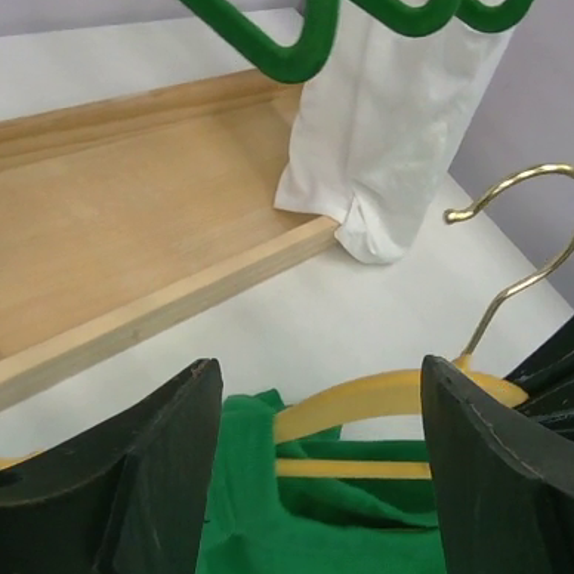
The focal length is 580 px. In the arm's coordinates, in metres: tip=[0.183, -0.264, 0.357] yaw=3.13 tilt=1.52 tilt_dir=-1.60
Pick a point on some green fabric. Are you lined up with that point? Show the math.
Green fabric: pixel (312, 564)
Spot straight below the gripper: (236, 480)
Offset right in the picture: about 0.052 m
Offset up in the picture: about -0.012 m
Picture right, in the arm's axes = (cos(yaw), sin(yaw)) = (cos(3.13), sin(3.13)) = (-1.000, 0.012)
Picture up, in the arm's axes = (-sin(yaw), cos(yaw)) = (-0.012, -1.000)
Move = offset right * picture right + offset up * picture up = 0.052 * (-1.000, 0.012) + (-0.012) * (-0.012, -1.000) = (-0.052, 0.013) m
New position = tip + move = (0.183, -0.264) + (-0.052, 0.013) = (0.131, -0.251) m
Distance to move = sqrt((-0.052)^2 + 0.013^2) = 0.054 m
Lined up (within 0.02 m)? 0.054 >= 0.02, so no
